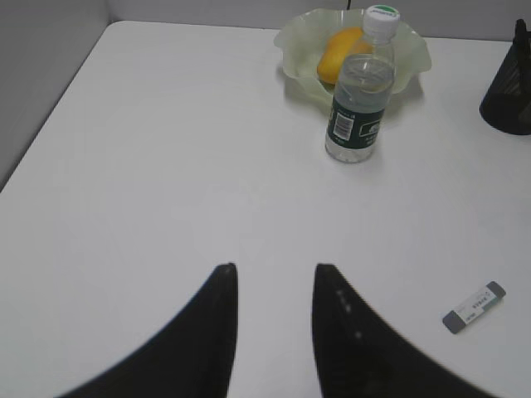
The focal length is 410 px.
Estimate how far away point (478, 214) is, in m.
0.441
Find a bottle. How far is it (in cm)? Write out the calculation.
Pixel: (366, 80)
Edge pixels: (339, 76), (390, 91)
Size in pixels = √((390 - 339)² + (91 - 76)²) = 53 px
Physical size ≈ 5.4 cm
Distance = focal length · physical size / size in pixels = 410 · 5.4 / 53 = 41.8 cm
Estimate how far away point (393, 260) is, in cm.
40.0
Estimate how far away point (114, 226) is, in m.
0.418
